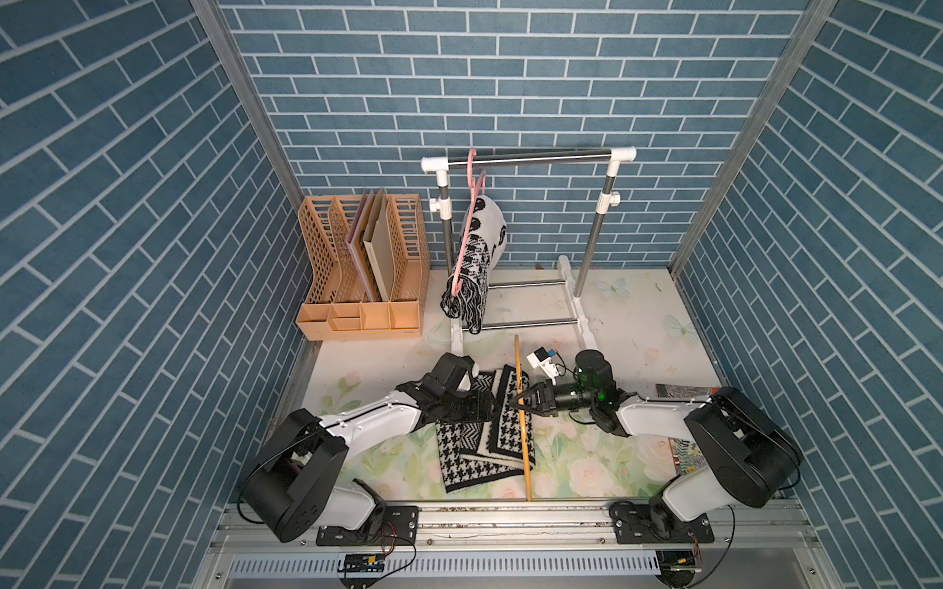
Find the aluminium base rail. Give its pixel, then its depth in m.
(776, 547), 0.741 m
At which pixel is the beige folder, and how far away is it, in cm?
(379, 251), 89.8 cm
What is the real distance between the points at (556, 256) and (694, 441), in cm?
81.1
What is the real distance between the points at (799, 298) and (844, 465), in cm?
32.9
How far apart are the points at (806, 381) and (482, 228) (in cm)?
77.1
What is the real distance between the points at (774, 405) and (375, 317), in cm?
103.7
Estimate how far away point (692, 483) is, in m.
0.571
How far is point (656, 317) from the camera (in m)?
1.121
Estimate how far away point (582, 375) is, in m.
0.718
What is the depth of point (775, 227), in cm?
83.7
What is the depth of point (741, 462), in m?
0.456
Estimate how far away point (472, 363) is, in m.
0.845
